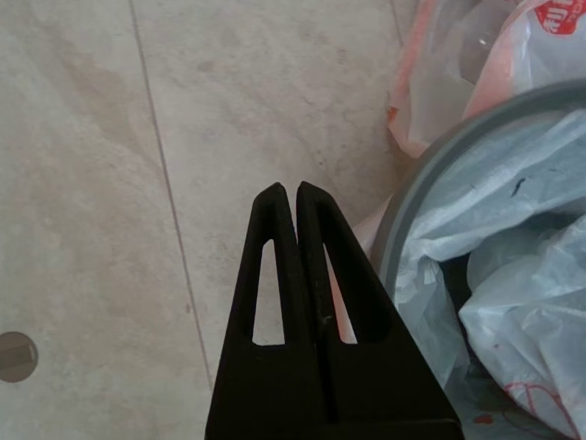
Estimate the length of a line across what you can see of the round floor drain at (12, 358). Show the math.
True span ≈ 6.1 cm
Endpoints: (12, 331), (12, 382)
Apparent span = 382 − 331 = 51 px
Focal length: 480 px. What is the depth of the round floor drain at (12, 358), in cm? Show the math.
Depth = focal length × true span / apparent span = 480 × 6.1 / 51 = 57.4 cm
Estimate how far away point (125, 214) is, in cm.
58.2
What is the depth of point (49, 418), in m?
0.574
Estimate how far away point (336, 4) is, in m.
0.577
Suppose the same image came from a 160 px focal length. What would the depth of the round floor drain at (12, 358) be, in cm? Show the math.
Depth = focal length × true span / apparent span = 160 × 6.1 / 51 = 19.1 cm
